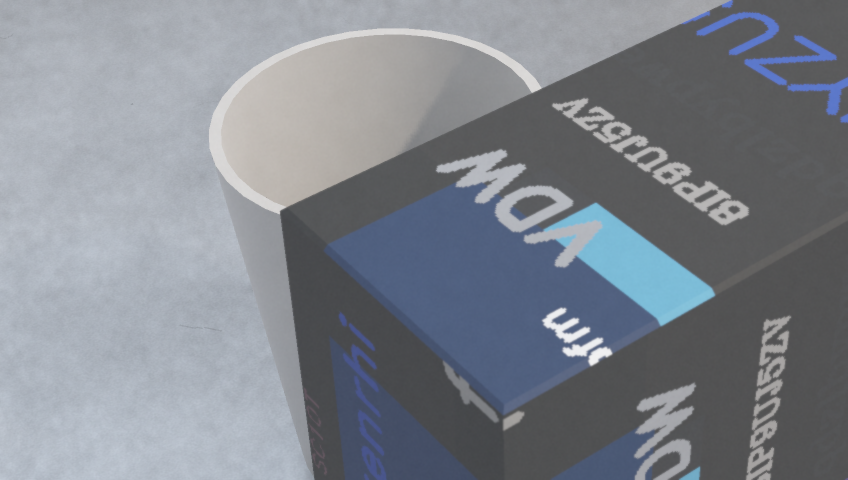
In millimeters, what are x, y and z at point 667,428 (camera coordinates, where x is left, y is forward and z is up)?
(-34, 234, -27)

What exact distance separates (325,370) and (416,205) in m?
0.03

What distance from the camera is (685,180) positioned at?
24.2 cm

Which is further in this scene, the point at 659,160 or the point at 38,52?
the point at 38,52

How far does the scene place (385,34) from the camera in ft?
1.44

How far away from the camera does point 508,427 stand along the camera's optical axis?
21.0 centimetres

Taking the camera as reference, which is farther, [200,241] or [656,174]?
[200,241]

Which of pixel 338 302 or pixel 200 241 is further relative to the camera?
pixel 200 241

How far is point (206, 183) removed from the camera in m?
0.58

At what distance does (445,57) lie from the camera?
1.438 ft

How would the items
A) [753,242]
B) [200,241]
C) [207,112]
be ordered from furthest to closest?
[207,112] > [200,241] > [753,242]

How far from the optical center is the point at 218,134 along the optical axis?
0.41 meters

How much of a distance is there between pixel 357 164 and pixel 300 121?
24 mm

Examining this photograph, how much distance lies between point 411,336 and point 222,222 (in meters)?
0.34

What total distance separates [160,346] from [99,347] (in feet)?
0.06

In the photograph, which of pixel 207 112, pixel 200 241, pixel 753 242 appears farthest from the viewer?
pixel 207 112

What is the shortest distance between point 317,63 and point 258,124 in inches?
0.92

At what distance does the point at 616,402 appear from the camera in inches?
8.76

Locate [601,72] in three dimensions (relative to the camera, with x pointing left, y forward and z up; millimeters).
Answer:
(-28, 265, 27)

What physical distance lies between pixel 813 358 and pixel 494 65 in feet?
0.64

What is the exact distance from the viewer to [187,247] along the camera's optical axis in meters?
0.55

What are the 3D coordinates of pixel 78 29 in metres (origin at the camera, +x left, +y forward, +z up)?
(0.137, 0.658, 0.083)

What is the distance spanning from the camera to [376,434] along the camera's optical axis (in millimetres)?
247
